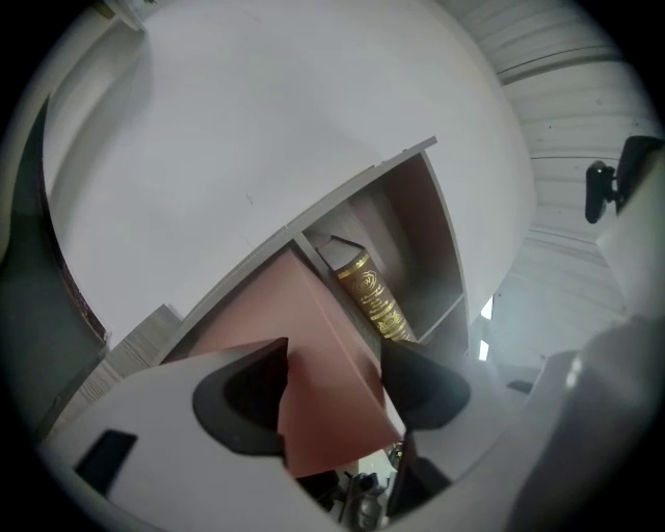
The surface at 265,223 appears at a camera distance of 28.3 cm.
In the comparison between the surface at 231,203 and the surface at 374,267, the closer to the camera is the surface at 374,267.
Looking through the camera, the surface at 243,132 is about 22.1 cm away.
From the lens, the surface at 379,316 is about 19.5 cm away.
